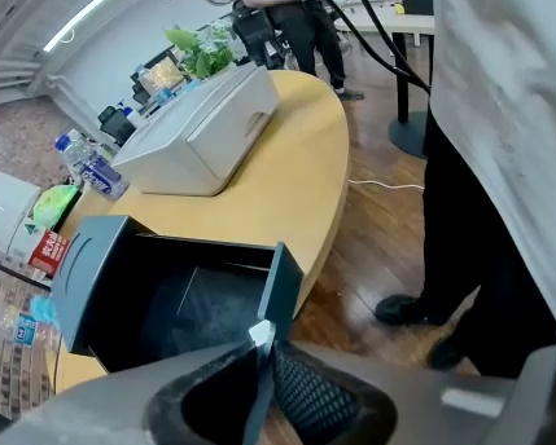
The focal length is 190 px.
Depth estimate for the drawer at (182, 307), please. No need to be exact. 13 cm
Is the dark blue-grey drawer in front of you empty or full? The drawer looks empty.
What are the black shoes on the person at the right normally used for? Protecting feet while walking
How far does the camera sit from the spot at pixel (384, 197)? No need to be exact. 106 cm
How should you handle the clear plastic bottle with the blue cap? Grip gently and keep upright
